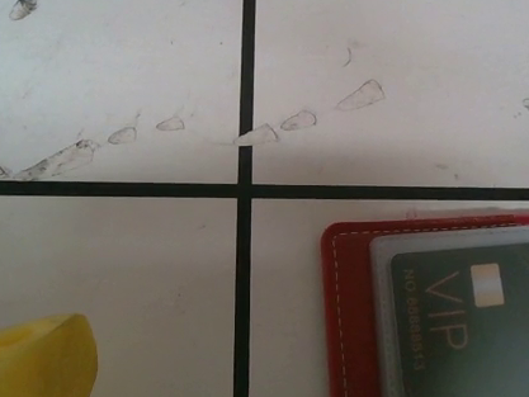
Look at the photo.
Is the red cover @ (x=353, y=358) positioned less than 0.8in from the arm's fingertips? no
